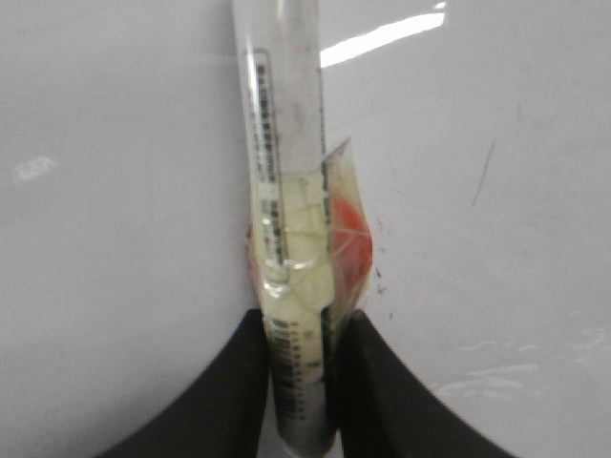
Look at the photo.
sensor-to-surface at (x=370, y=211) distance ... 11.5 centimetres
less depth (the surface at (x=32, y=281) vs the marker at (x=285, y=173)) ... The marker at (x=285, y=173)
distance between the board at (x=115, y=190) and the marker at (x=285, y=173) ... 4.5 centimetres
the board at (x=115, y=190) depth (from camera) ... 10.7 centimetres
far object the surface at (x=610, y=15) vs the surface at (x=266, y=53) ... The surface at (x=610, y=15)
